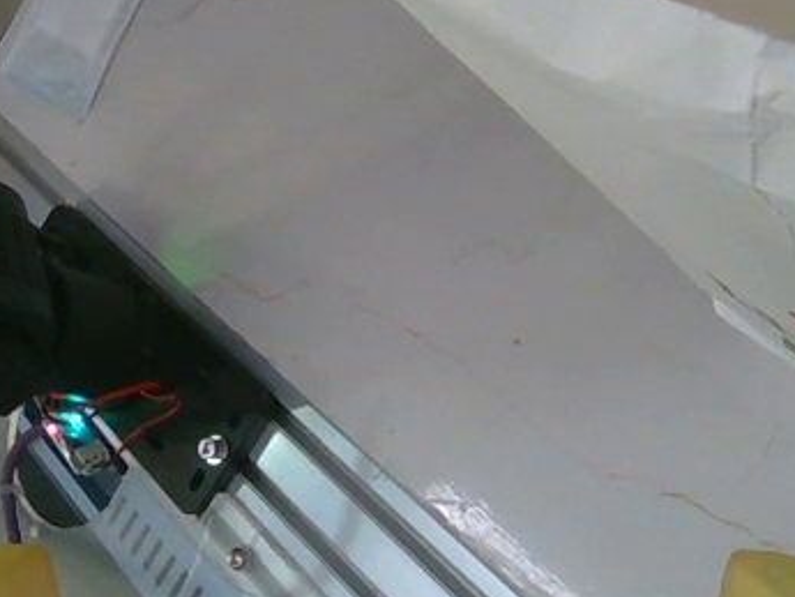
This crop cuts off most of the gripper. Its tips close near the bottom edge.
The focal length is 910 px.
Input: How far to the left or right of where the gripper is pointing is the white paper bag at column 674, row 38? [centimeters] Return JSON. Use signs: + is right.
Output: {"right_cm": 2.5}
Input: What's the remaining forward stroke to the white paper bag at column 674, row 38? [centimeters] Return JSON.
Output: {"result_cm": 1.2}
